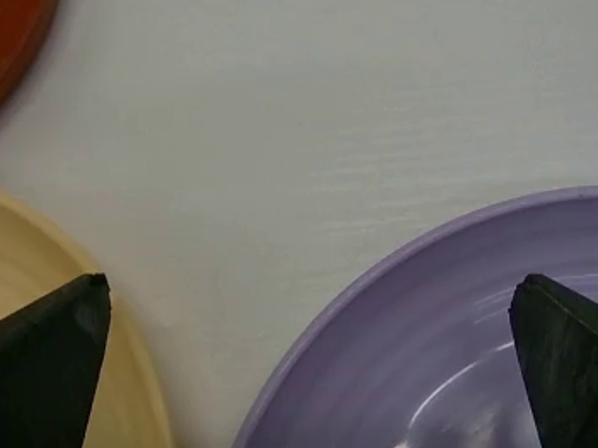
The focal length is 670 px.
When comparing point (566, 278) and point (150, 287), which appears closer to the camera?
point (566, 278)

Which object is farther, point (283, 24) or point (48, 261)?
point (283, 24)

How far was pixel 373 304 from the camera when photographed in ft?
0.557

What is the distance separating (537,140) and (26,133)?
6.30 inches

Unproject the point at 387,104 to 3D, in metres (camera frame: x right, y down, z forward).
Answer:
(0.027, -0.037, 0.204)

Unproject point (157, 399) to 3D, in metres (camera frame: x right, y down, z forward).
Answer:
(-0.034, 0.042, 0.166)

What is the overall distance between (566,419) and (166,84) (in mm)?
156

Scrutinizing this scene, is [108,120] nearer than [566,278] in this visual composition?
No

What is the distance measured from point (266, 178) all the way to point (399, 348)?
65 mm

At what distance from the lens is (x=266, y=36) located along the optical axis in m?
0.218

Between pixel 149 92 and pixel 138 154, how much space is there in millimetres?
22

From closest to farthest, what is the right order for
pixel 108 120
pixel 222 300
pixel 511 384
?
pixel 511 384, pixel 222 300, pixel 108 120

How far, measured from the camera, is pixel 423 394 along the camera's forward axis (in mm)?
170

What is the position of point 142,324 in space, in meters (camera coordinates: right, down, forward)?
(-0.044, 0.028, 0.191)

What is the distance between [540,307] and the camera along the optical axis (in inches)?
5.23

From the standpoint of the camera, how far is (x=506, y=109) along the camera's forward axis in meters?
0.198

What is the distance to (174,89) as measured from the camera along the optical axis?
216mm

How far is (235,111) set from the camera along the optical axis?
8.27 inches

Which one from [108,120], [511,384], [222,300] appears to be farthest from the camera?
[108,120]

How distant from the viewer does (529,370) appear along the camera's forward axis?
0.141m

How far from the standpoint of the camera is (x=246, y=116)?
0.686 feet

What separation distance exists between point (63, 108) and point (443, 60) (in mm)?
123
